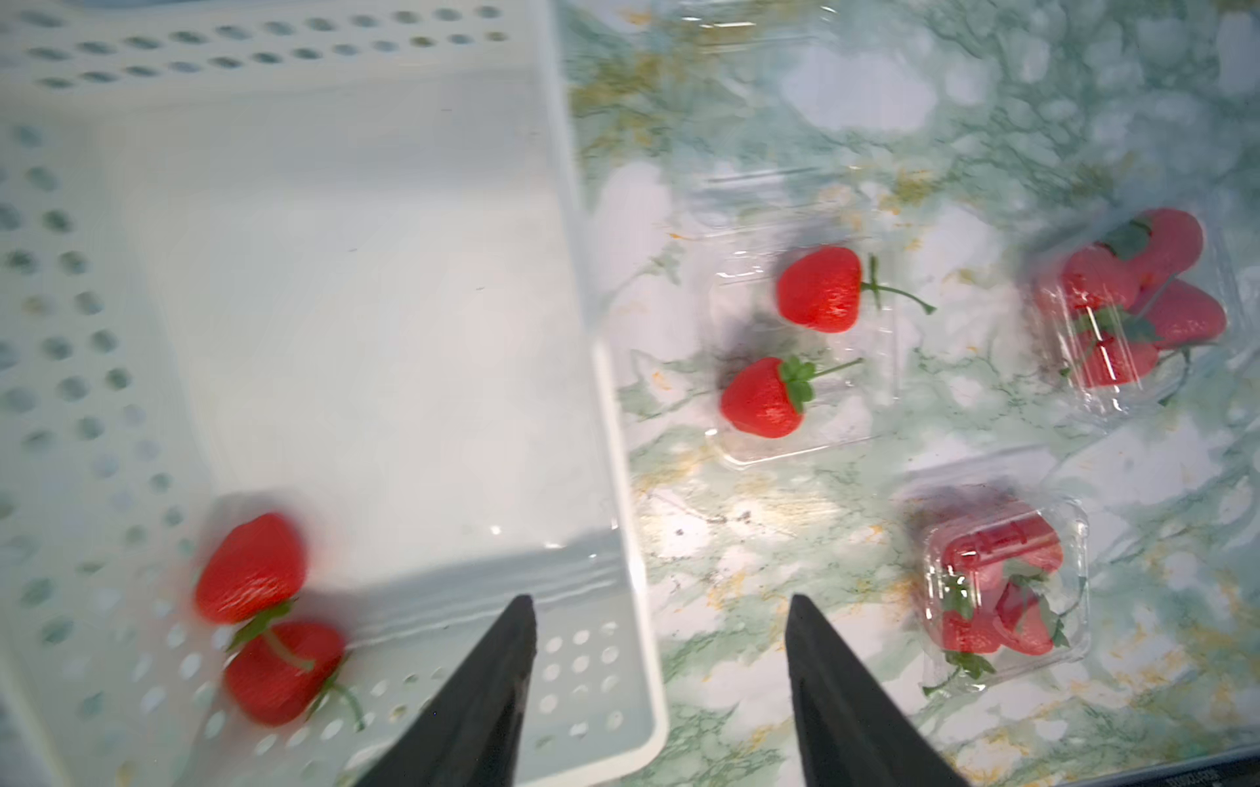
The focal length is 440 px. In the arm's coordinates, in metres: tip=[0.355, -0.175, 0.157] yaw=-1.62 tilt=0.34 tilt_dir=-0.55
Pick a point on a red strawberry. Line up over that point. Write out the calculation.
Red strawberry: pixel (256, 569)
Spot straight below the gripper: (618, 481)
Gap right in the picture ≈ -0.168 m
Gap up in the picture ≈ -0.056 m
Picture right, in the arm's axes = (cos(yaw), sin(yaw)) = (cos(-1.62), sin(-1.62)) = (-0.049, -0.999)
Picture up, in the arm's axes = (-sin(yaw), cos(yaw)) = (0.999, -0.049)
Move = gap right × picture right + gap up × picture up = -0.168 × (-0.049, -0.999) + (-0.056) × (0.999, -0.049) = (-0.048, 0.171) m
Goal = tip + move = (0.355, -0.175) + (-0.048, 0.171) = (0.307, -0.004) m
Length of the move = √((-0.048)² + 0.171²) = 0.178 m
Lined up to begin with (within 0.02 m)? 0.178 ≥ 0.02, so no
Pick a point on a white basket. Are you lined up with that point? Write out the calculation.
White basket: pixel (291, 304)
Spot straight below the gripper: (618, 481)
Gap right in the picture ≈ -0.148 m
Gap up in the picture ≈ 0.060 m
Picture right, in the arm's axes = (cos(yaw), sin(yaw)) = (cos(-1.62), sin(-1.62)) = (-0.049, -0.999)
Picture up, in the arm's axes = (-sin(yaw), cos(yaw)) = (0.999, -0.049)
Move = gap right × picture right + gap up × picture up = -0.148 × (-0.049, -0.999) + 0.060 × (0.999, -0.049) = (0.067, 0.145) m
Goal = tip + move = (0.355, -0.175) + (0.067, 0.145) = (0.422, -0.030) m
Length of the move = √(0.067² + 0.145²) = 0.160 m
Lined up (within 0.02 m)? 0.160 ≥ 0.02, so no
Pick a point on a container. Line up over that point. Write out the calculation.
Container: pixel (1135, 307)
Spot straight below the gripper: (618, 481)
Gap right in the picture ≈ 0.279 m
Gap up in the picture ≈ 0.055 m
Picture right, in the arm's axes = (cos(yaw), sin(yaw)) = (cos(-1.62), sin(-1.62)) = (-0.049, -0.999)
Picture up, in the arm's axes = (-sin(yaw), cos(yaw)) = (0.999, -0.049)
Move = gap right × picture right + gap up × picture up = 0.279 × (-0.049, -0.999) + 0.055 × (0.999, -0.049) = (0.041, -0.281) m
Goal = tip + move = (0.355, -0.175) + (0.041, -0.281) = (0.396, -0.456) m
Length of the move = √(0.041² + (-0.281)²) = 0.284 m
Lined up to begin with (within 0.02 m)? 0.284 ≥ 0.02, so no
